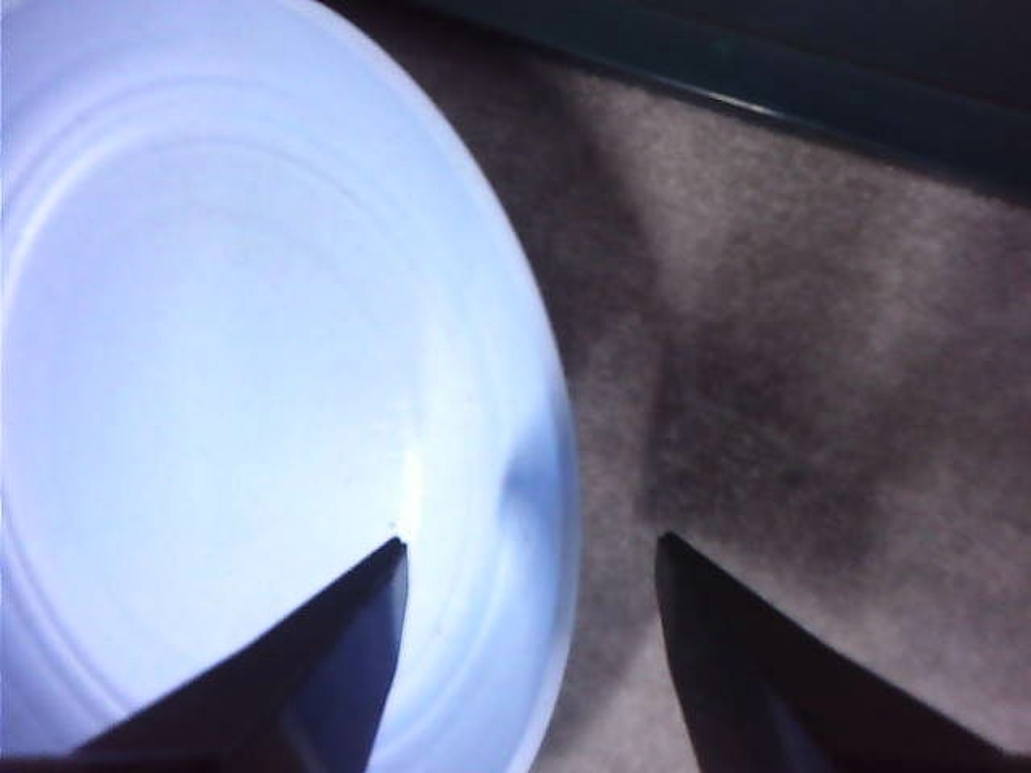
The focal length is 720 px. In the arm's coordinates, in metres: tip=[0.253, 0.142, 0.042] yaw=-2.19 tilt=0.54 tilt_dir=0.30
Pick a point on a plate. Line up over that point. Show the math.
Plate: at (208, 355)
Going straight down, the gripper lands at: (539, 555)
Gap right in the picture ≈ -0.083 m
Gap up in the picture ≈ 0.033 m
Picture right, in the arm's axes = (cos(yaw), sin(yaw)) = (cos(-2.19), sin(-2.19)) = (-0.580, -0.814)
Picture up, in the arm's axes = (-sin(yaw), cos(yaw)) = (0.814, -0.580)
Move = gap right · picture right + gap up · picture up = -0.083 · (-0.580, -0.814) + 0.033 · (0.814, -0.580) = (0.075, 0.048) m
New position = tip + move = (0.253, 0.142) + (0.075, 0.048) = (0.328, 0.190) m
Length of the move = √(0.075² + 0.048²) = 0.089 m
Lined up before moving (within 0.02 m)? 0.089 ≥ 0.02, so no
